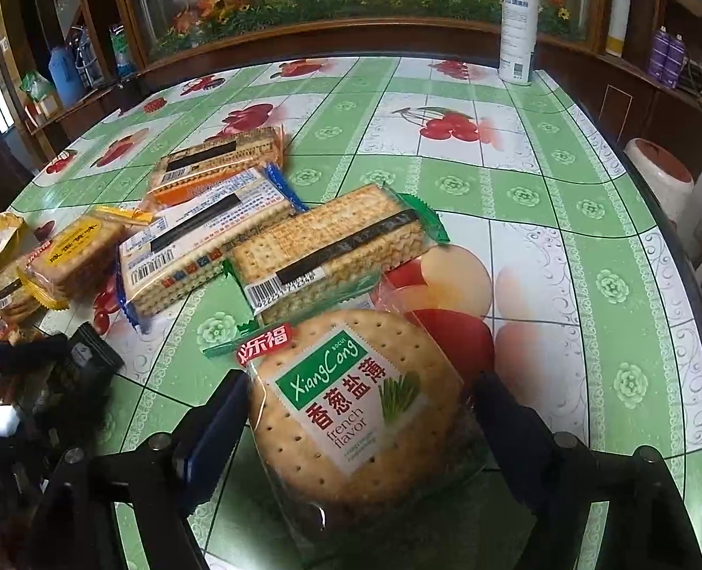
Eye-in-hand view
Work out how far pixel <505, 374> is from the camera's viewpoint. 127 millimeters
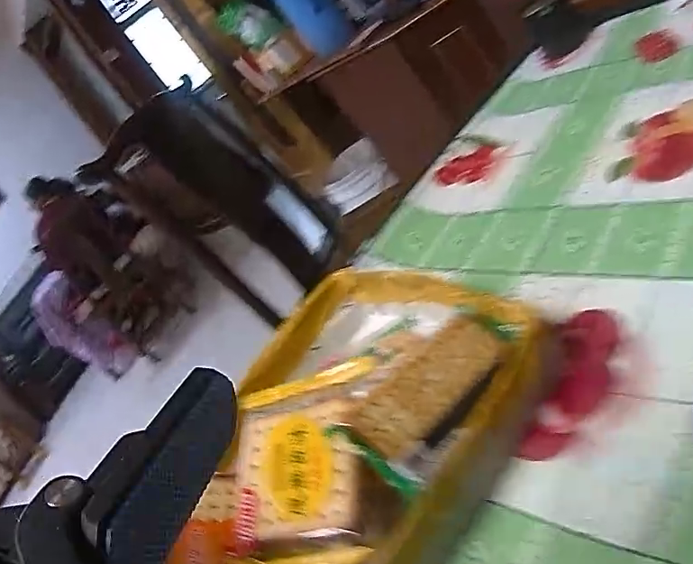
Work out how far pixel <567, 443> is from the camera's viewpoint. 232 millimeters
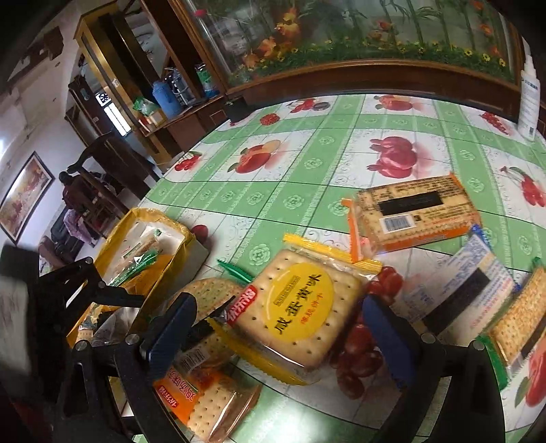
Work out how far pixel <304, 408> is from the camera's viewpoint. 103 millimeters
